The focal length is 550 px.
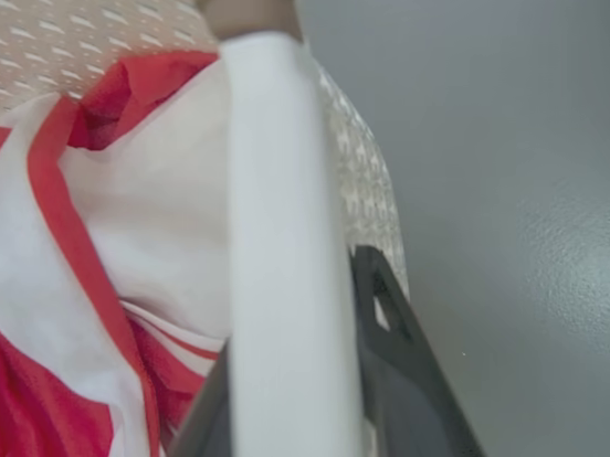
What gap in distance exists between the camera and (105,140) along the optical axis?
0.171 meters

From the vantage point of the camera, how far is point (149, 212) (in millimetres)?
153

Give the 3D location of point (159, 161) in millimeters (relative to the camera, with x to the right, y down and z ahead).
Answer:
(-41, -19, 154)

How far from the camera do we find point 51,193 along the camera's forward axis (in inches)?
5.76

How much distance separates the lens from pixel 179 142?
153 mm

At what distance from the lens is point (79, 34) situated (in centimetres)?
15.4

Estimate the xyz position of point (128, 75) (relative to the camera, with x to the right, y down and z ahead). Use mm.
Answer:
(-52, -46, 159)

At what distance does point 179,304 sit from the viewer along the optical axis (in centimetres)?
15.2

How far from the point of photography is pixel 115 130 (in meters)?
0.171

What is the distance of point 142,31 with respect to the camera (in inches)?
5.90

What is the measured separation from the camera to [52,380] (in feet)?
0.551

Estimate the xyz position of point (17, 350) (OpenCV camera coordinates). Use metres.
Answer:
(-0.089, 0.038, 0.167)
